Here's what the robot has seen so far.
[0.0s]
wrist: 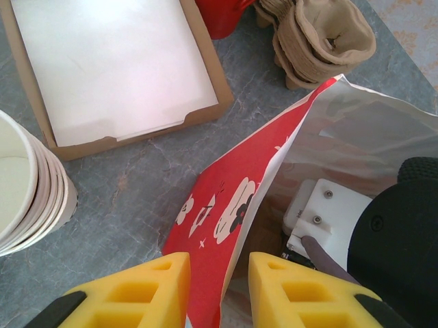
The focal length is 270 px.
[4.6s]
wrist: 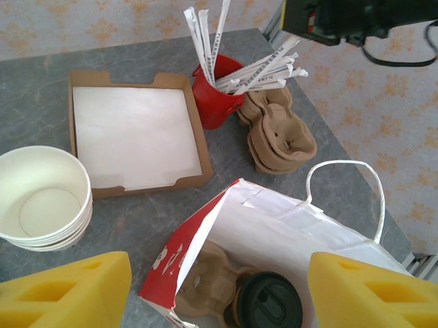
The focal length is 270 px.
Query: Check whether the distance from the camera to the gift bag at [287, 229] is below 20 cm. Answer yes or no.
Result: No.
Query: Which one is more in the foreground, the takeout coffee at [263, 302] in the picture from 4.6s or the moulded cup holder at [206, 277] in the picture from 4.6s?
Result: The takeout coffee.
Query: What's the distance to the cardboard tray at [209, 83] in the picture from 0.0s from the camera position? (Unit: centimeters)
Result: 36.1 cm.
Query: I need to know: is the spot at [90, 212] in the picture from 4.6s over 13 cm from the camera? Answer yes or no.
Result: Yes.
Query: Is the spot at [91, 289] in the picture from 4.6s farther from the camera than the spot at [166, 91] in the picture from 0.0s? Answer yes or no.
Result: No.
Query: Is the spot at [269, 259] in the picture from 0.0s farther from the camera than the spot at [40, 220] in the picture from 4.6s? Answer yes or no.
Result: No.
